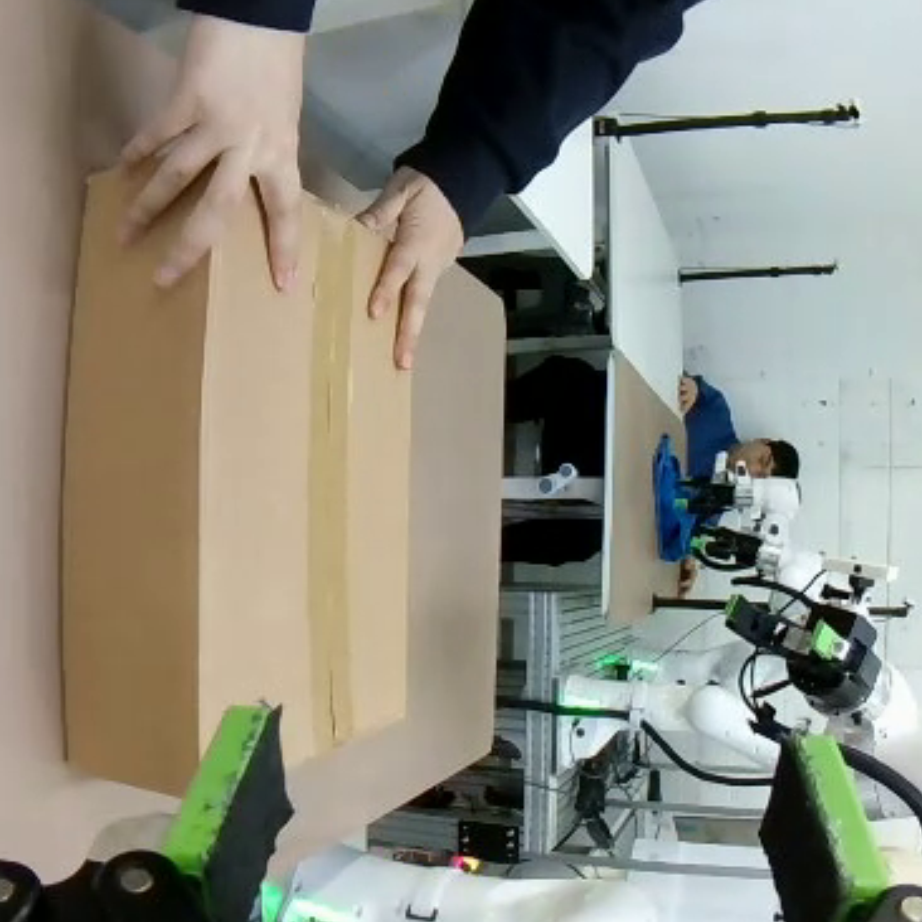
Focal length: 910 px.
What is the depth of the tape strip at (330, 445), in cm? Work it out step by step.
Real span ≈ 33.4 cm
Edge pixels: (329, 744), (332, 217)
Span in pixels = √((332 − 329)² + (744 − 217)²) = 527 px
Depth = focal length × real span ÷ span in pixels = 910 × 33.4 ÷ 527 = 57.7 cm
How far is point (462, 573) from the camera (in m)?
1.057
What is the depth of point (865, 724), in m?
0.861
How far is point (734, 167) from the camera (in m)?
3.023
